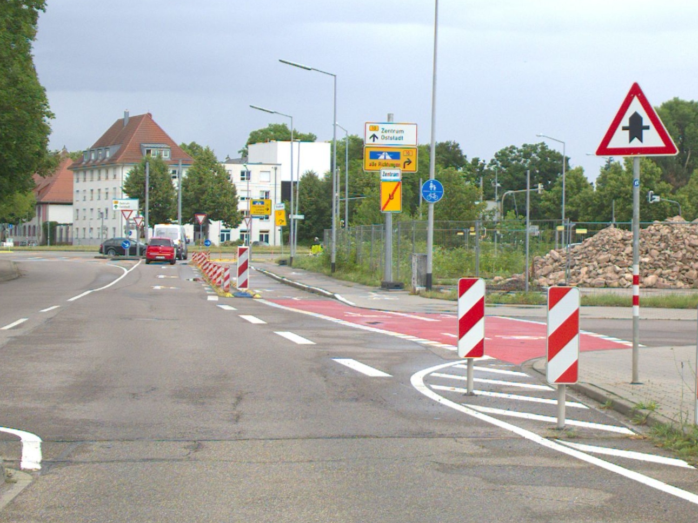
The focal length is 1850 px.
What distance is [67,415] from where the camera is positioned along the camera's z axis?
15455mm

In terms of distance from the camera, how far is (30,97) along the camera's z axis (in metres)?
61.3

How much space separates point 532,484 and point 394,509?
1.33 meters

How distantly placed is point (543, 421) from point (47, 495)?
576 centimetres

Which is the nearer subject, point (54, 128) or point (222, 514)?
point (222, 514)

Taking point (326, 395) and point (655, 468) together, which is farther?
point (326, 395)

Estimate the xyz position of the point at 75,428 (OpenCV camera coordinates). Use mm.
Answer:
(-2134, 1296, 14491)

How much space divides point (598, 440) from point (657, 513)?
3.78m

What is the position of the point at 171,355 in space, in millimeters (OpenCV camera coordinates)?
(-2180, 1145, 22774)

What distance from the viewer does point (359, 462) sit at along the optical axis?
12.5 metres

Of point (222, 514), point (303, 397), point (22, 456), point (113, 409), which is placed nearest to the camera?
point (222, 514)

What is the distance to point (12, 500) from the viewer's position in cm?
1045

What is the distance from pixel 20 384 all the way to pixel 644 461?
7.74m

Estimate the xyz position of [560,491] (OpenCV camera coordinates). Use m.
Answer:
(1.26, 1.37, 11.09)

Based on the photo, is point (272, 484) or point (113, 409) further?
point (113, 409)

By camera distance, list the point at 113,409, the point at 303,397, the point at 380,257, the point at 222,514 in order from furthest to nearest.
the point at 380,257 > the point at 303,397 > the point at 113,409 > the point at 222,514

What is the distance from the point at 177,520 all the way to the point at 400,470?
248 cm

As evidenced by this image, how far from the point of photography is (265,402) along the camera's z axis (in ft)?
55.3

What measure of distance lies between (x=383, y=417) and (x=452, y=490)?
4648 millimetres

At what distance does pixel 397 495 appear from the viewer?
10856 mm

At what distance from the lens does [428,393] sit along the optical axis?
1806 cm

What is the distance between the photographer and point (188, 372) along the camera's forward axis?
20147 millimetres

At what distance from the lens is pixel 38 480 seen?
37.6ft
